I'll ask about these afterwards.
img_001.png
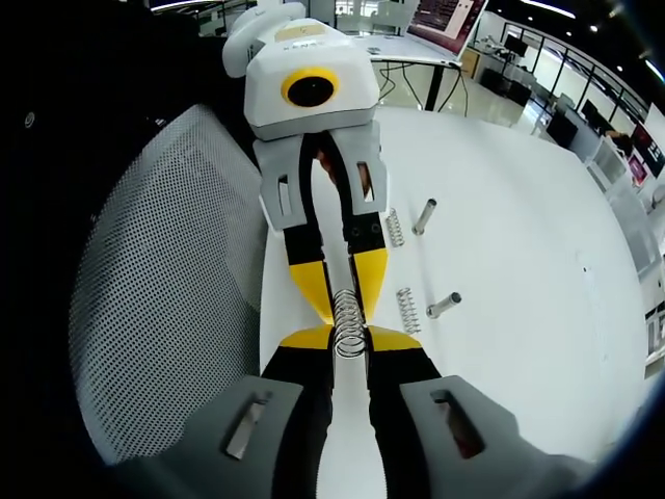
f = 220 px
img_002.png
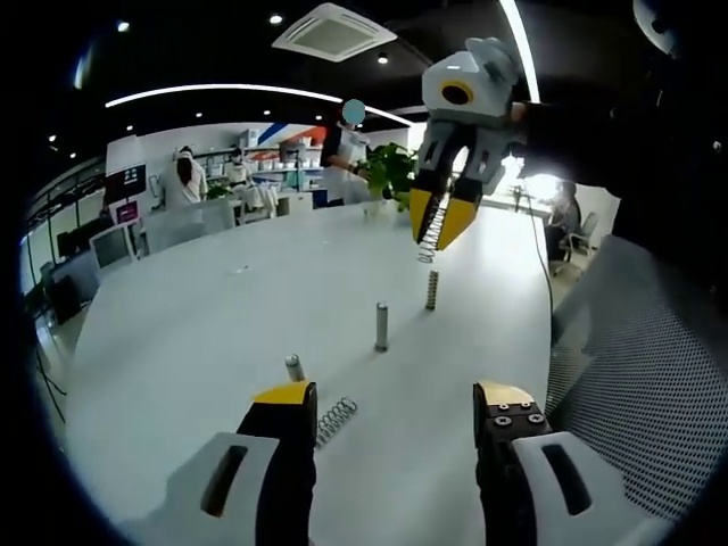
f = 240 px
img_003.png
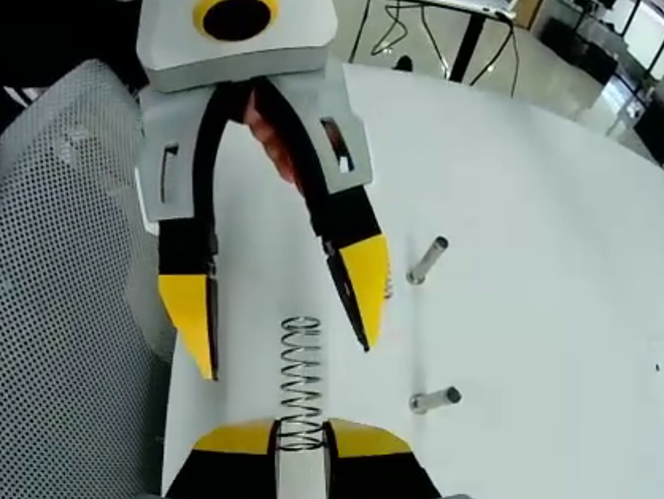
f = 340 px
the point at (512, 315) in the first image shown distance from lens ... 0.223 m.
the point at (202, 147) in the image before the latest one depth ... 2.820 m.
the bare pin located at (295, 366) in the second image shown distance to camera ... 0.167 m.
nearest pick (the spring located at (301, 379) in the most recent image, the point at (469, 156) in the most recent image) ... The spring located at (301, 379) in the most recent image.
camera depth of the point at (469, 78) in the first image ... 2.929 m.
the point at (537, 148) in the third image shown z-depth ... 0.478 m.
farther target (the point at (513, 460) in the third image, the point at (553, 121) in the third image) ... The point at (553, 121) in the third image.
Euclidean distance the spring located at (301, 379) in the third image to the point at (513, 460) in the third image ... 0.204 m.
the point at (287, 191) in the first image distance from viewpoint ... 0.131 m.
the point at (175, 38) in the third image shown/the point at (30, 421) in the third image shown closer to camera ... The point at (175, 38) in the third image shown.
